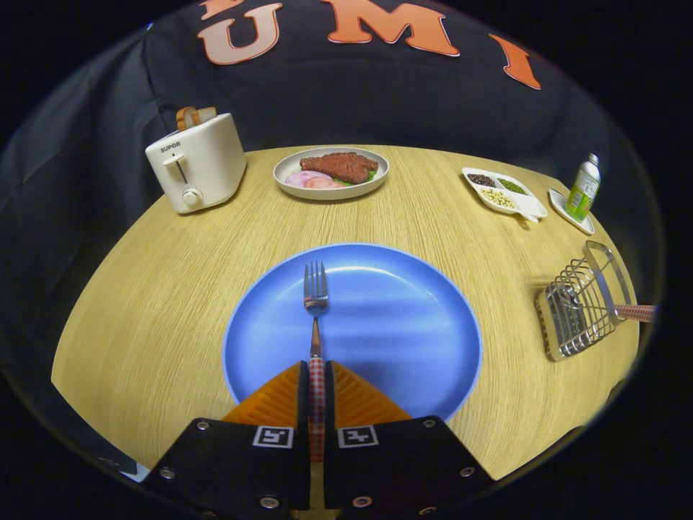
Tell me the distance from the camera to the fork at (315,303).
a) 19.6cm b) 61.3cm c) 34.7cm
a) 19.6cm
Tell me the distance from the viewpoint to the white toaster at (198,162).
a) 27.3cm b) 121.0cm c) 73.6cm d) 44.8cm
a) 27.3cm
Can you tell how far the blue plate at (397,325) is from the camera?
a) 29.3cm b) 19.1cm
b) 19.1cm
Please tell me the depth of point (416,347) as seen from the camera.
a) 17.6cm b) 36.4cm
a) 17.6cm
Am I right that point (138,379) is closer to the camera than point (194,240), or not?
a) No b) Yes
b) Yes
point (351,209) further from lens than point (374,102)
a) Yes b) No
b) No
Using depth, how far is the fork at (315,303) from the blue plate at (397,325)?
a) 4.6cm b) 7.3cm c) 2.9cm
b) 7.3cm
